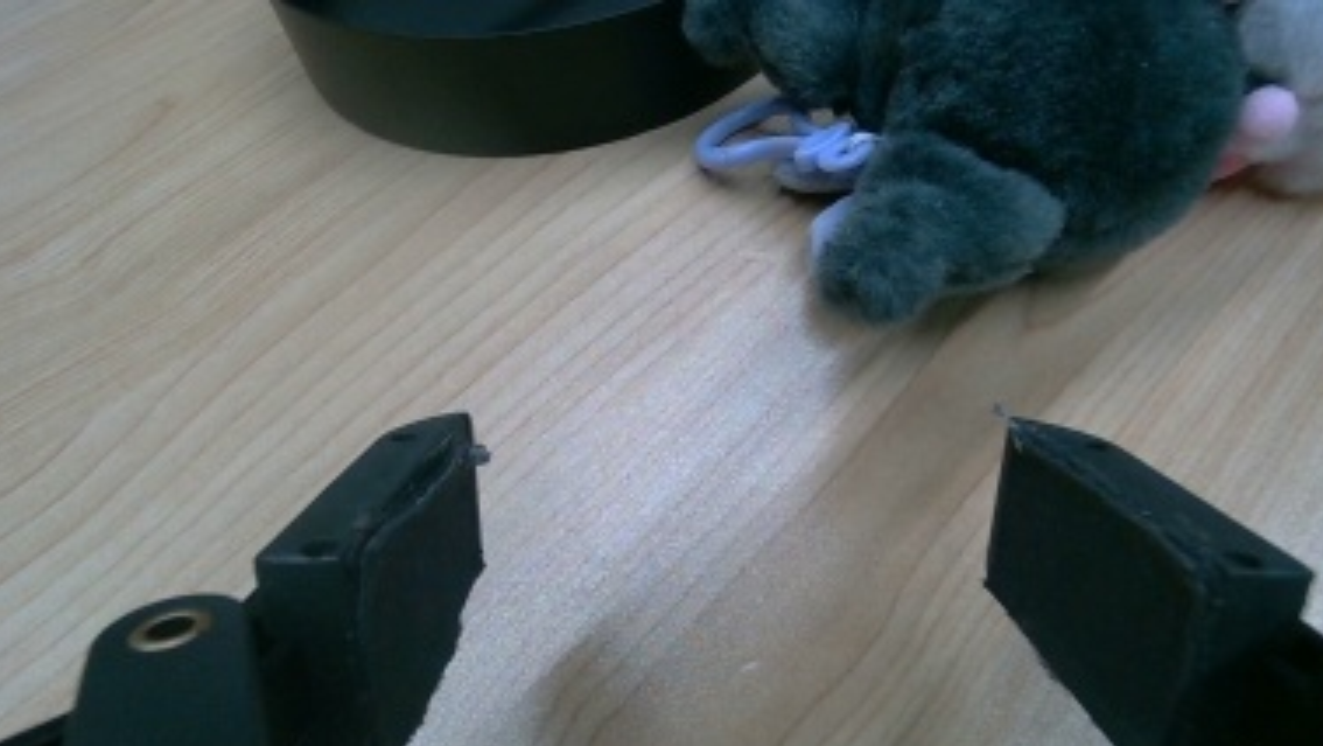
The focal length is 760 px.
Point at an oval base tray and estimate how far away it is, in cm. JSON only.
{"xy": [481, 68], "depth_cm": 16.8}
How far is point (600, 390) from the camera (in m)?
0.146
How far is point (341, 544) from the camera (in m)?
0.069
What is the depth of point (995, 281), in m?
0.118
